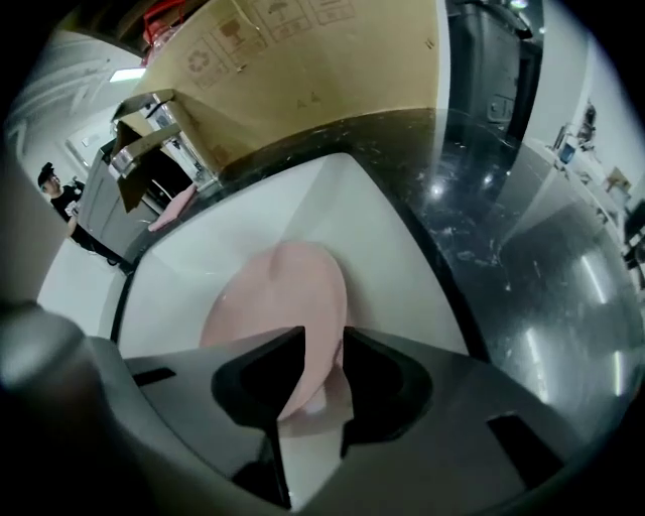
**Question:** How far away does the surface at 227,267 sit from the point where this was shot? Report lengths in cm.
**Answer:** 25.3 centimeters

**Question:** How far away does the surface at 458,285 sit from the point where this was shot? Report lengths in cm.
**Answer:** 5.2 centimeters

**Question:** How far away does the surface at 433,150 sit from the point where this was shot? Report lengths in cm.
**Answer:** 10.5 centimeters

